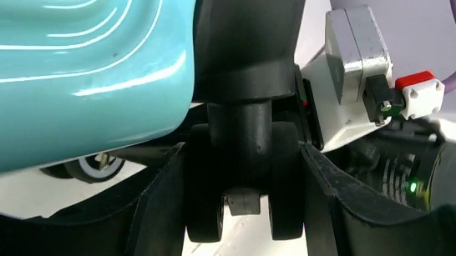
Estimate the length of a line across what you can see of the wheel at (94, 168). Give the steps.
Actual span ~ 4.8 cm
Edges: (69, 174), (125, 162)
Span in pixels = sqrt((125 - 69)**2 + (174 - 162)**2) = 57 px
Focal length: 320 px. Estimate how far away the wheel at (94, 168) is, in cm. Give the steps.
Distance = focal length * actual span / span in pixels = 320 * 4.8 / 57 = 26.9 cm
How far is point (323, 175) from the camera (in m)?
0.106
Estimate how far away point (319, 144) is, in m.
0.197
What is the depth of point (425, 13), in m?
0.642
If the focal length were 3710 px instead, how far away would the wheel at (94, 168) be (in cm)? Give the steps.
Distance = focal length * actual span / span in pixels = 3710 * 4.8 / 57 = 312.4 cm
